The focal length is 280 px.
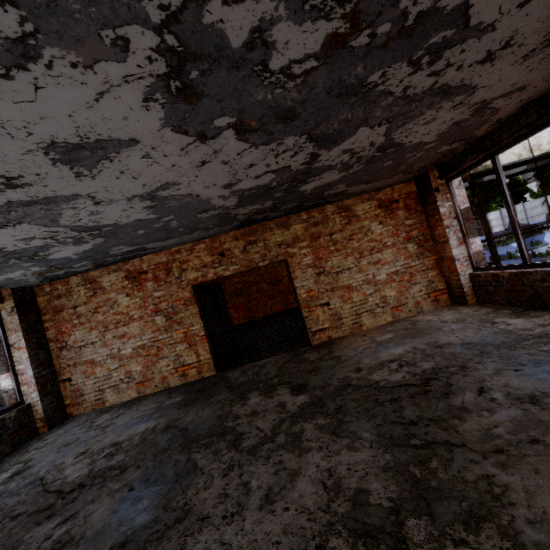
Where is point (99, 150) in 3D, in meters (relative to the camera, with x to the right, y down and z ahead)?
(-1.48, -1.04, 2.31)

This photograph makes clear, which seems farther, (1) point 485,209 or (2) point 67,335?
(1) point 485,209

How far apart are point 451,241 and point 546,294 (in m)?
2.03

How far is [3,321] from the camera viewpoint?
233 inches

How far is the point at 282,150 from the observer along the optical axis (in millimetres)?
3260

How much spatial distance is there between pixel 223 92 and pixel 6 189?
7.08 feet

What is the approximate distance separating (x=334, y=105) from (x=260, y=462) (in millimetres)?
3624

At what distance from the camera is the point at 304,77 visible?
7.04ft

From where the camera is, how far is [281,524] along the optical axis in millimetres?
2033

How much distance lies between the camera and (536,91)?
3.66 metres

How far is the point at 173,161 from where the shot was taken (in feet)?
9.18

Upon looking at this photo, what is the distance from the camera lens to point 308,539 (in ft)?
6.11

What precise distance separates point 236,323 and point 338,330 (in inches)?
382

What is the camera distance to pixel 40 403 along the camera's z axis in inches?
233

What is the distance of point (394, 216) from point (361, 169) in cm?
250

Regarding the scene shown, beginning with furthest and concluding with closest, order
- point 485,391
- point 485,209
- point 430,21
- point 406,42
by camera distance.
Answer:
point 485,209 → point 485,391 → point 406,42 → point 430,21

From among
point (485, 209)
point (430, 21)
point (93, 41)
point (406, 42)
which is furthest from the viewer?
point (485, 209)

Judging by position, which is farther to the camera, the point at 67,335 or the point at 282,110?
the point at 67,335

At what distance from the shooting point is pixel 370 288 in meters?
6.77

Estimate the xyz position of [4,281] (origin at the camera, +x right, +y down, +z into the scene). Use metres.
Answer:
(-5.28, 0.13, 5.38)

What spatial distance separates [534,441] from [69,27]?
13.1 ft

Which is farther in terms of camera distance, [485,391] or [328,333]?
[328,333]

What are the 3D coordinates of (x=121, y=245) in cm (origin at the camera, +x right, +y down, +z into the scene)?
(-291, -56, 521)
